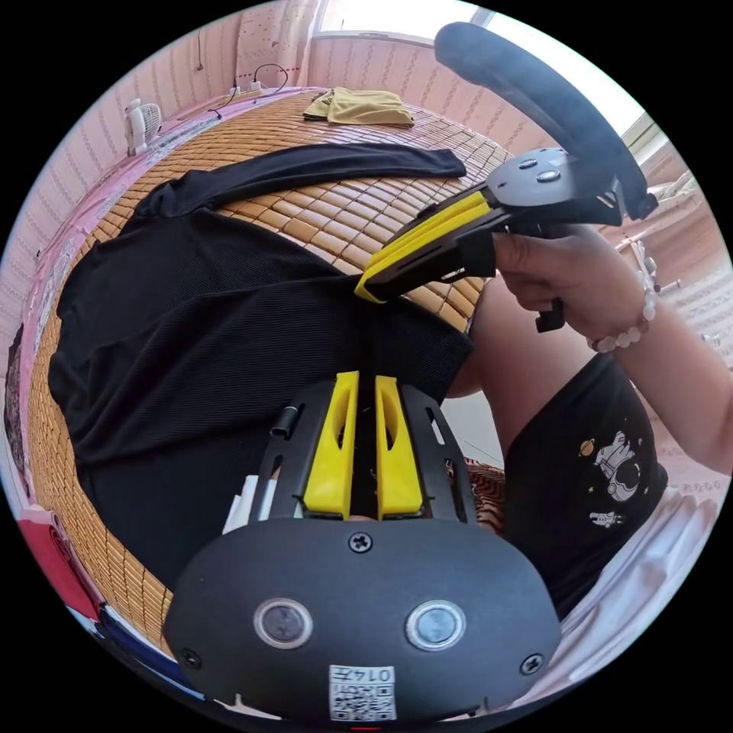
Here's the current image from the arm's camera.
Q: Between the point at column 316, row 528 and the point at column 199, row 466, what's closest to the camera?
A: The point at column 316, row 528.
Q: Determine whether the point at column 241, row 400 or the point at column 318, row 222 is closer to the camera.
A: The point at column 241, row 400.
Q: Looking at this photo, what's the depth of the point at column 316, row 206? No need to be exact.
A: 202 millimeters.
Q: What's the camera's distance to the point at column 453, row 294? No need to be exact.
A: 209 millimeters.
